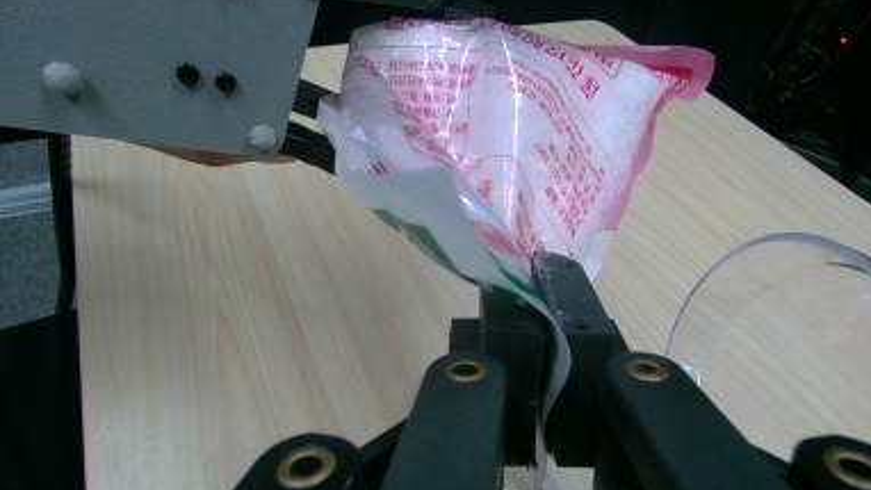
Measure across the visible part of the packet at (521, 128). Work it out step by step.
Actual size ≈ 10.3 cm
Endpoints: (354, 33), (631, 191)
Size in the image = √((631 − 354)² + (191 − 33)²) = 319 px
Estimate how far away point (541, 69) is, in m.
0.147
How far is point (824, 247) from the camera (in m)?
0.117
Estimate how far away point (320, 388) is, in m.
0.261
